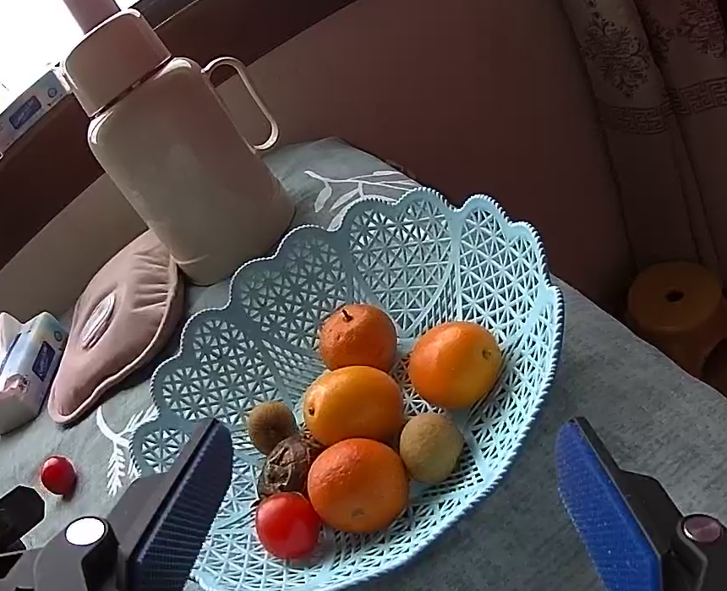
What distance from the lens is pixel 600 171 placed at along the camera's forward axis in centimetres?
90.5

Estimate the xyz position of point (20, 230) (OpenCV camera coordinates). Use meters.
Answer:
(-0.469, -0.087, 0.594)

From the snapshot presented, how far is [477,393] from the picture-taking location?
0.680 ft

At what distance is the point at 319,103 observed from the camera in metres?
0.685

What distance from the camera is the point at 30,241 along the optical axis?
606mm

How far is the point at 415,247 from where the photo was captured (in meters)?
0.280

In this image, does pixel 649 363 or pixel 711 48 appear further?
pixel 711 48

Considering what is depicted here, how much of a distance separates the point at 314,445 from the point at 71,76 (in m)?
0.363

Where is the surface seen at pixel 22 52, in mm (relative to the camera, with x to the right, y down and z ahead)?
(-535, -372, 614)

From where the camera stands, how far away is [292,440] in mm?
228

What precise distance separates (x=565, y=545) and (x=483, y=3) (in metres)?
0.771

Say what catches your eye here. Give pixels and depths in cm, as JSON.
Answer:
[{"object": "light blue lattice basket", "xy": [463, 253], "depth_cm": 25.6}, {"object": "dark wrinkled fruit", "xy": [287, 467], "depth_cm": 21.4}, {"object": "red tomato", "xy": [287, 526], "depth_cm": 18.6}]

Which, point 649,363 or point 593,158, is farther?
point 593,158

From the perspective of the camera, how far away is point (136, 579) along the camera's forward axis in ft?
0.227

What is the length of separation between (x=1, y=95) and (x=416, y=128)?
2.189 ft

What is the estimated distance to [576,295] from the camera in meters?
0.253

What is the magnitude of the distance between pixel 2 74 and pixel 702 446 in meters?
0.924

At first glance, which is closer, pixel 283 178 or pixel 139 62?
pixel 139 62
